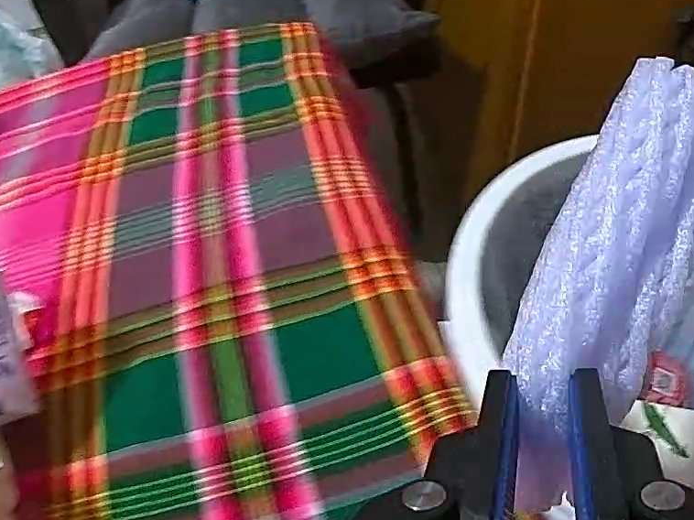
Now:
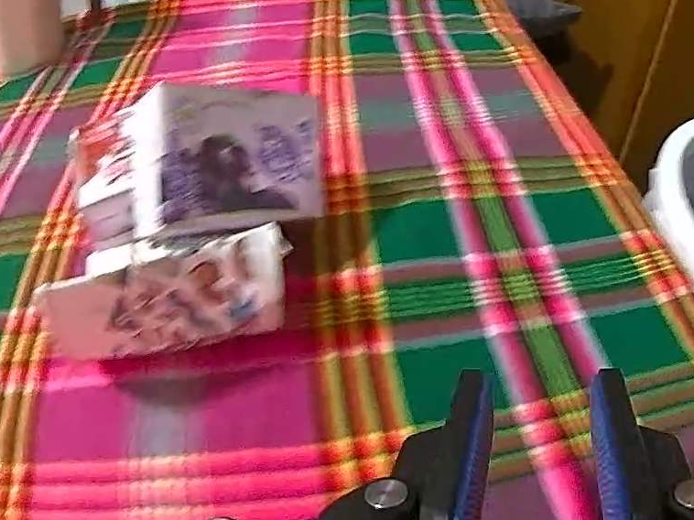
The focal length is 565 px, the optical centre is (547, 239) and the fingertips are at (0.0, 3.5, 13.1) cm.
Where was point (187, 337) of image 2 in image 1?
out of view
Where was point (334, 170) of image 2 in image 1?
[77, 321]
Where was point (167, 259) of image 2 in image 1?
out of view
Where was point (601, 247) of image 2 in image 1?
[357, 398]
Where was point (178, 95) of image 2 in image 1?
out of view
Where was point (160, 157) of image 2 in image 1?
out of view
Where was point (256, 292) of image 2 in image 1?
out of view
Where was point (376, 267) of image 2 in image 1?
[102, 458]
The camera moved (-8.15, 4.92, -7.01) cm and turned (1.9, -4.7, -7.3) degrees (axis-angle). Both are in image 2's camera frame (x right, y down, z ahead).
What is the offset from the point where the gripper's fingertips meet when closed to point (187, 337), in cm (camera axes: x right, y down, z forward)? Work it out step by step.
Same point in image 1: out of view, so can't triangulate
Estimated depth ≈ 15.2 cm
Right of the camera ≈ -11.5 cm
Down from the camera ≈ 3.1 cm
From the fingertips = (right, down, depth) - fingertips = (-11.5, 3.1, 15.2) - (0.0, 3.5, 13.1) = (-11.5, -0.4, 2.1) cm
Between the fingers? no
